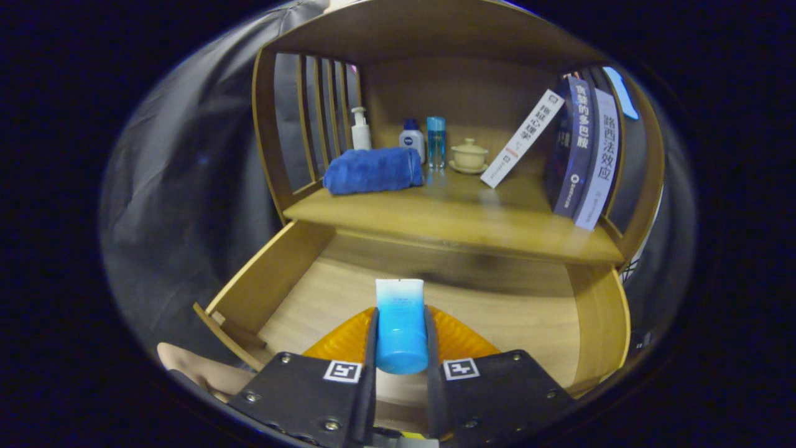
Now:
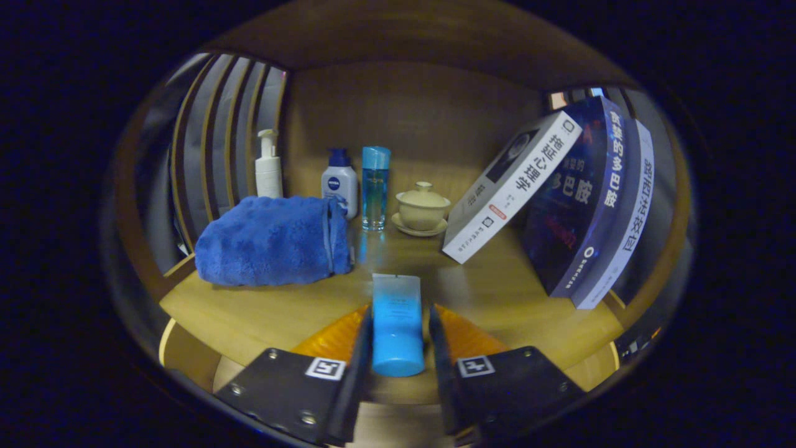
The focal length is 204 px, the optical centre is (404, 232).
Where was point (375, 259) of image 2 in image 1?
[437, 184]
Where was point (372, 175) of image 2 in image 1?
[434, 134]
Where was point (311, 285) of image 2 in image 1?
[398, 192]
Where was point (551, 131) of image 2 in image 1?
[541, 103]
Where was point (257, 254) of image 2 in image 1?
[370, 171]
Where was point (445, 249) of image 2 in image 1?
[482, 177]
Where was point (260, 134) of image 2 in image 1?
[353, 110]
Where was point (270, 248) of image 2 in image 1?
[379, 167]
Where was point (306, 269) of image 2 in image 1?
[398, 179]
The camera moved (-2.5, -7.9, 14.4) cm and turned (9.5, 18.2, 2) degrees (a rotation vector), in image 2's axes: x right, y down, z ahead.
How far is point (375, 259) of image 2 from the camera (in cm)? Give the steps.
Match in image 1: (437, 184)
Lens distortion: too large to triangulate
Depth by eye: about 23.5 cm
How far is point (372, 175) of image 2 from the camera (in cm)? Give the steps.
Match in image 1: (434, 134)
Lens distortion: too large to triangulate
Depth by eye: about 26.4 cm
